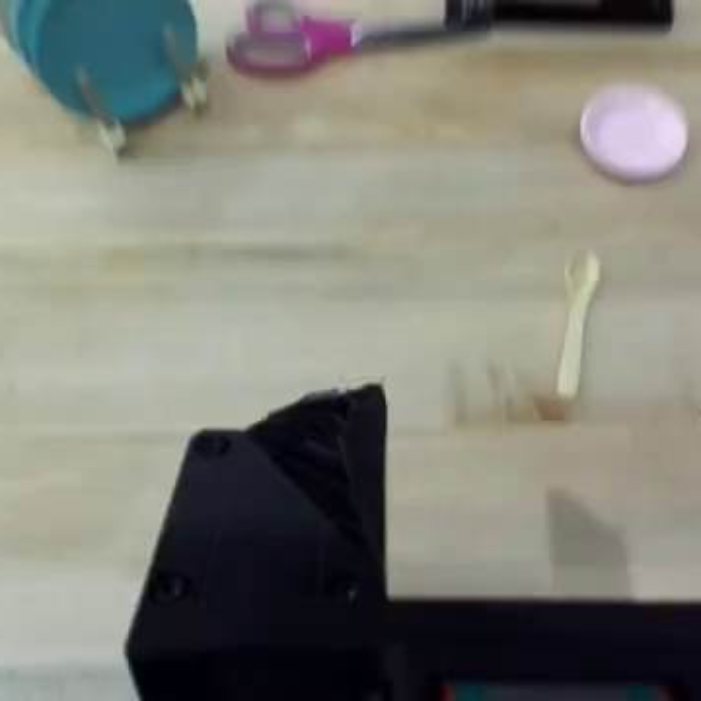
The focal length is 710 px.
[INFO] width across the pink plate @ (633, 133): 8cm
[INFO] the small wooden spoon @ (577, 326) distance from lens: 48cm
